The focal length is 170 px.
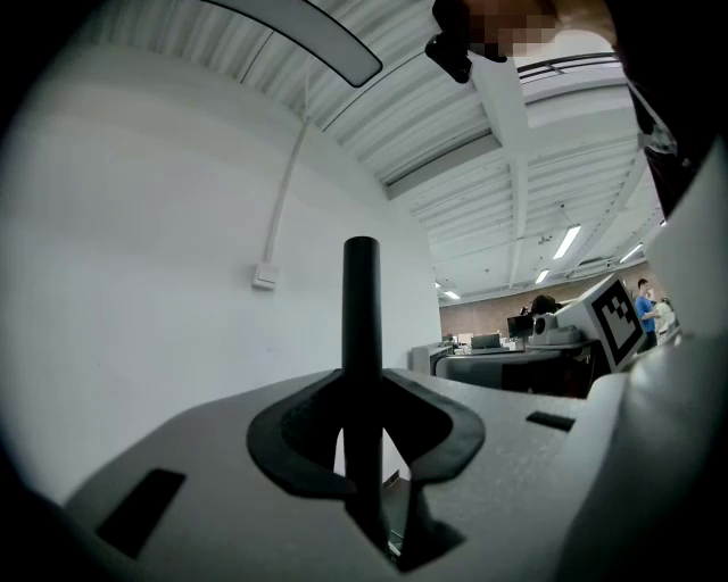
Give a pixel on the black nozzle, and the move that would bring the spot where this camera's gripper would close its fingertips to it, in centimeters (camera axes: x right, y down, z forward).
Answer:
(362,331), offset (-0.9, -3.0, -1.8)

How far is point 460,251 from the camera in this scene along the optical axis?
3.150 m

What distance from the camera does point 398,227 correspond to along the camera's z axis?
5.545ft

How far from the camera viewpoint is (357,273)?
9.8 centimetres

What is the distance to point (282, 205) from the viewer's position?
2.384ft

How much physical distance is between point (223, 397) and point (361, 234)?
113.0cm

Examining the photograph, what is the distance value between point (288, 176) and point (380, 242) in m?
0.803

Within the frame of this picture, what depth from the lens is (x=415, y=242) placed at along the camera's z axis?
1986mm

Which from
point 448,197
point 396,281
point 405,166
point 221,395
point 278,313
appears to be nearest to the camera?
point 221,395

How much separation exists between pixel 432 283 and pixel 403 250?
0.759 metres

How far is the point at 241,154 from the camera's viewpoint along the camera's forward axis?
1.923 ft

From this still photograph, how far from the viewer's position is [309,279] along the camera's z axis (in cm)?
77.0

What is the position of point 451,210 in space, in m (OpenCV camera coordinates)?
(1.188, -1.073, 2.096)

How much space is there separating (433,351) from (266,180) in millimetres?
1569

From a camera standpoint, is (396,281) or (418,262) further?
(418,262)

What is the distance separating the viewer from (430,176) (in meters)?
1.457

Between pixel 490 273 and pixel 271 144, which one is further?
pixel 490 273

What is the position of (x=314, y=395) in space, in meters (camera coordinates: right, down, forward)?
(-0.022, 0.048, 0.068)
